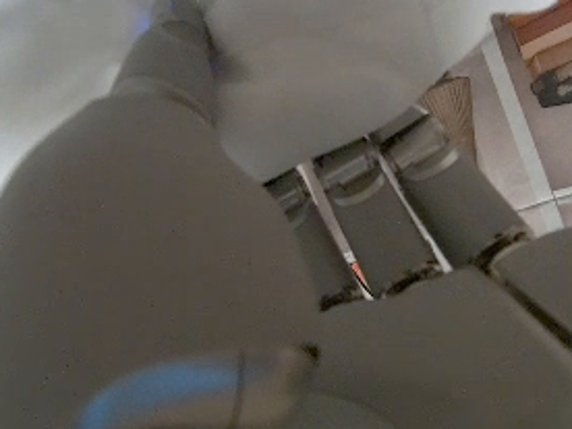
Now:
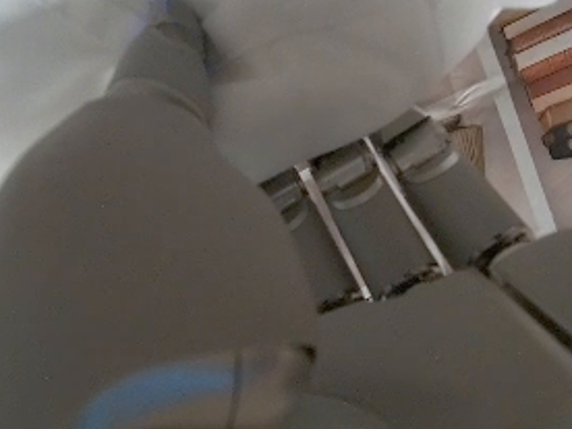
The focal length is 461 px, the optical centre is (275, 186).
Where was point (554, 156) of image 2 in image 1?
[543, 104]
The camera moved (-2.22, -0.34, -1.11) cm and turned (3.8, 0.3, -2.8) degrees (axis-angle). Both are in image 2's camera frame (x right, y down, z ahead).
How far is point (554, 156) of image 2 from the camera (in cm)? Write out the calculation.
Match in image 1: (543, 104)
Lens distortion: small, but non-square pixels can throw off triangulation
Depth by eye: about 53.7 cm
